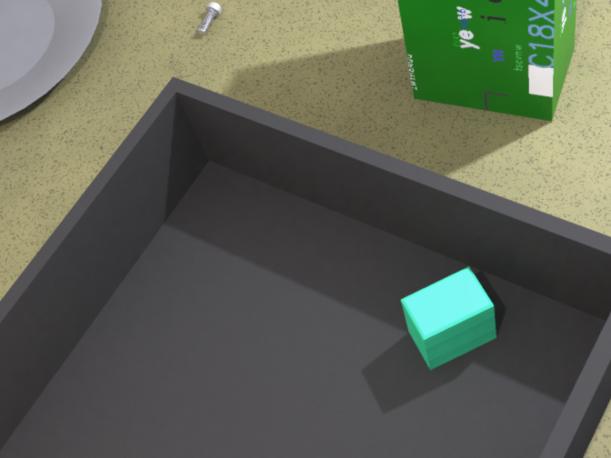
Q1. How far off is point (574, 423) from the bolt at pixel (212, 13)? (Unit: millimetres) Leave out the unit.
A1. 415

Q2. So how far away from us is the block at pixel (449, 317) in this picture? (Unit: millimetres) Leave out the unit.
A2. 510

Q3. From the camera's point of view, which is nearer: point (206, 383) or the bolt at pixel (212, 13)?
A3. point (206, 383)

